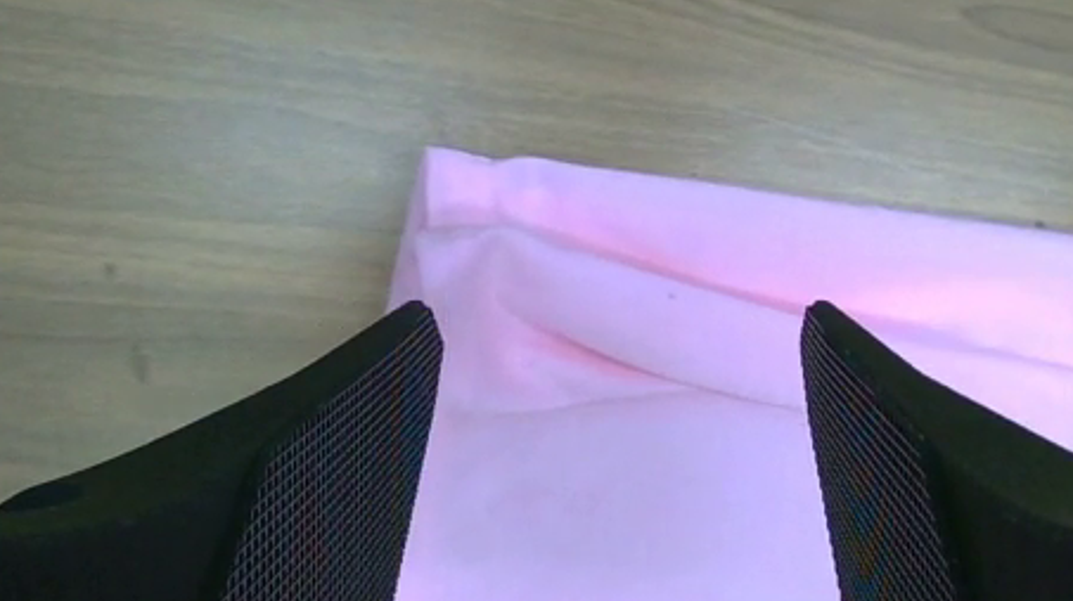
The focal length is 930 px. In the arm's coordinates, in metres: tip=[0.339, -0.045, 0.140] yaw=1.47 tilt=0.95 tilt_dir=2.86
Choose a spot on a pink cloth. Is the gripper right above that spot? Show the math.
Pink cloth: at (617, 599)
Spot straight below the gripper: (529, 282)
Error right in the image ≈ 0.027 m
Error up in the image ≈ -0.098 m
Image right, in the arm's axes = (cos(yaw), sin(yaw)) = (cos(1.47), sin(1.47)) = (0.101, 0.995)
Image up, in the arm's axes = (-sin(yaw), cos(yaw)) = (-0.995, 0.101)
Move = error right * image right + error up * image up = 0.027 * (0.101, 0.995) + (-0.098) * (-0.995, 0.101) = (0.100, 0.017) m
Target = tip + move = (0.339, -0.045) + (0.100, 0.017) = (0.439, -0.028) m
Length of the move = sqrt(0.100^2 + 0.017^2) = 0.101 m
Lined up (within 0.02 m)? 0.101 >= 0.02, so no
